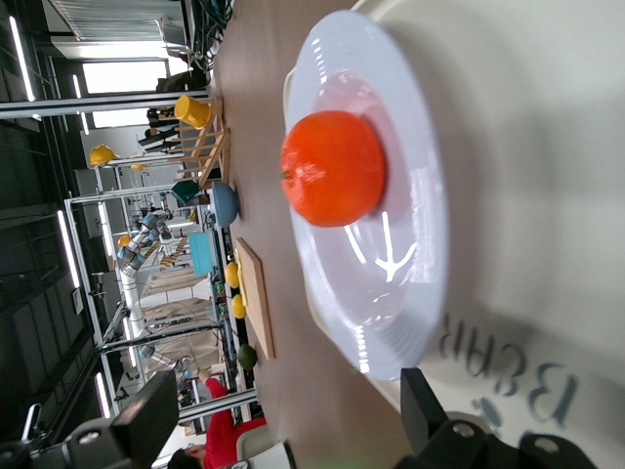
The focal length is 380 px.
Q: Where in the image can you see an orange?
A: column 333, row 168
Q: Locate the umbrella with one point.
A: no umbrella in view
